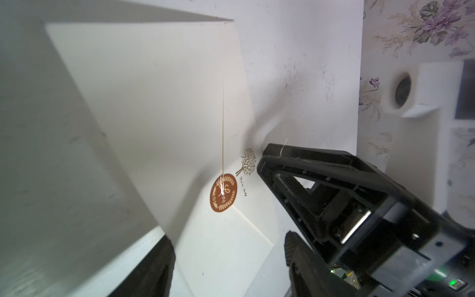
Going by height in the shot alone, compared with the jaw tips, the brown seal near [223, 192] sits higher.
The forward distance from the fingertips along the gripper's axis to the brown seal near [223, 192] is 4.4 cm.
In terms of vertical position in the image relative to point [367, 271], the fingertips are further up.
